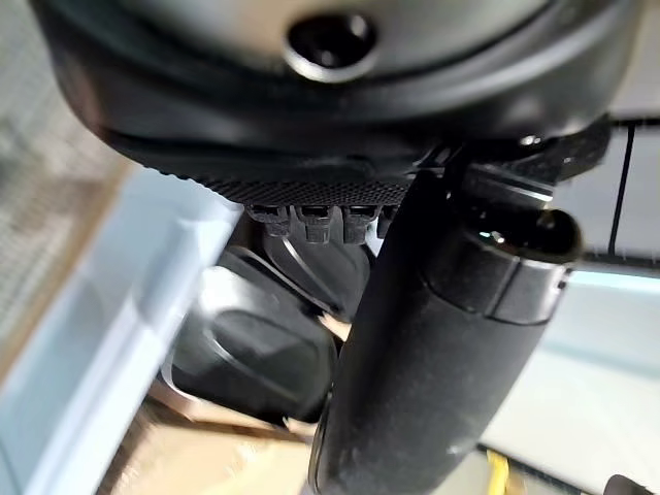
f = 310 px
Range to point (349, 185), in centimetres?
I'd estimate 7.6cm.
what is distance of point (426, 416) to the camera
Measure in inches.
It's 2.7in away.
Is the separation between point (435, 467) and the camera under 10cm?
yes
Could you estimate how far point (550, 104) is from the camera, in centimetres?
Somewhere near 4.8cm.
